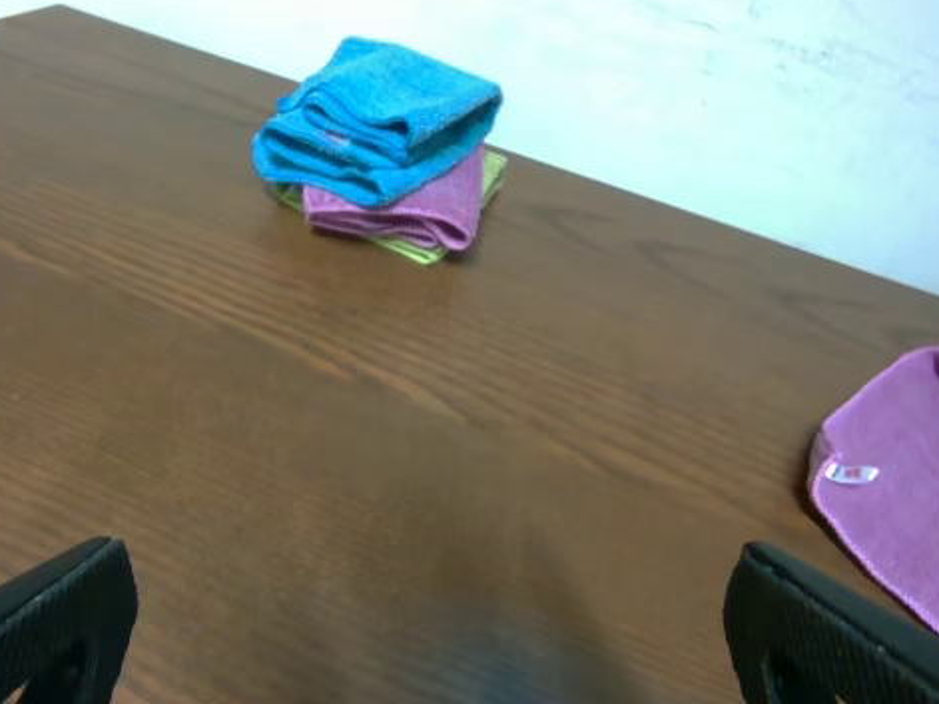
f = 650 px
> Align with the blue cloth at (387, 116): left or right?
left
> image from the wrist: is it up or down to get on the blue cloth at (387, 116)
up
> sideways move needed to align with the lime-green cloth at (286, 192)? (Unit: millimetres)
93 left
> With 200 mm more along my pointing direction, would I still be short of the blue cloth at (387, 116)?
yep
